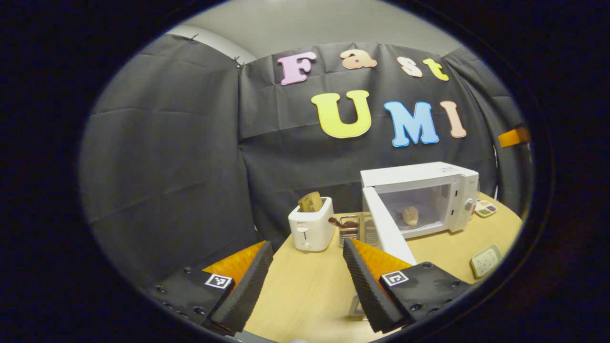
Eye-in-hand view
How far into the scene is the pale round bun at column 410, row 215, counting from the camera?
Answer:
The pale round bun at column 410, row 215 sits 50.8 centimetres from the camera.
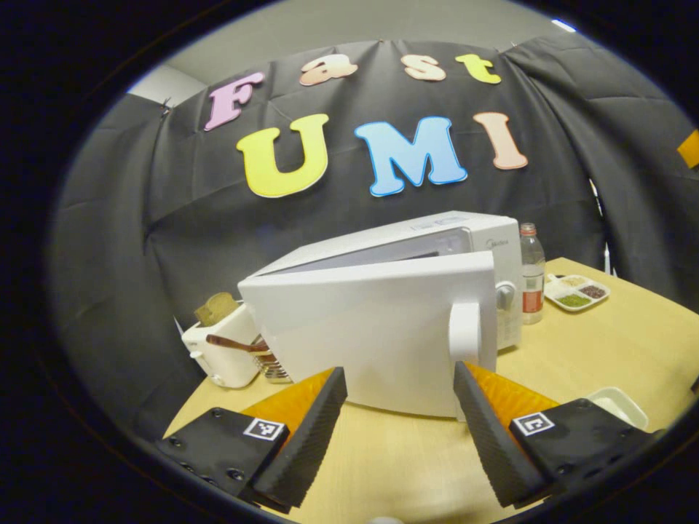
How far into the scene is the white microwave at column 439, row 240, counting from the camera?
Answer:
The white microwave at column 439, row 240 sits 31.1 centimetres from the camera.
